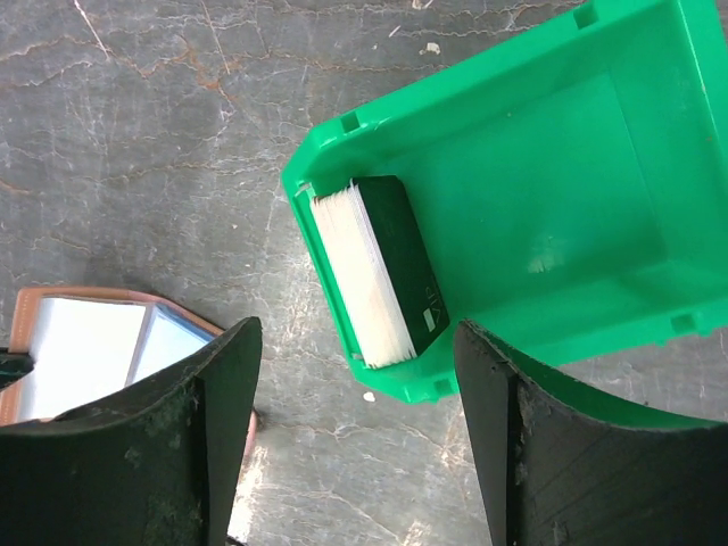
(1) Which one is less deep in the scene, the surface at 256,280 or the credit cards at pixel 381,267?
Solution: The credit cards at pixel 381,267
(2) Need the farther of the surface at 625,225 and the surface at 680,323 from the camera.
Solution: The surface at 625,225
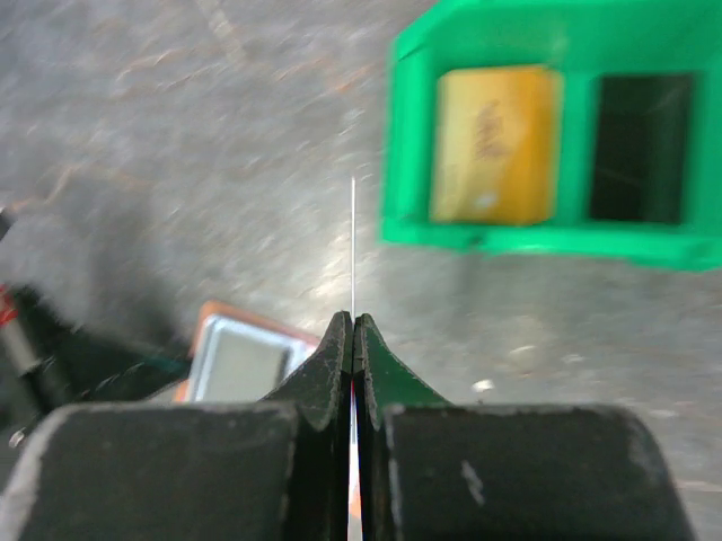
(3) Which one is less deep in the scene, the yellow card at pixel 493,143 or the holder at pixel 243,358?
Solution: The yellow card
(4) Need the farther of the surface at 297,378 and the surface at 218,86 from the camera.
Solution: The surface at 218,86
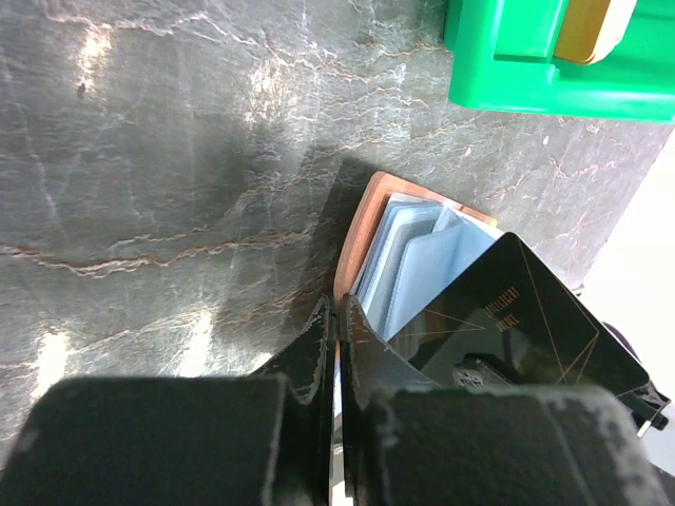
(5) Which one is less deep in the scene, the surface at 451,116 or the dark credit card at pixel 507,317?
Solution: The dark credit card at pixel 507,317
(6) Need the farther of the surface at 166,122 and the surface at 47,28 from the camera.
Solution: The surface at 166,122
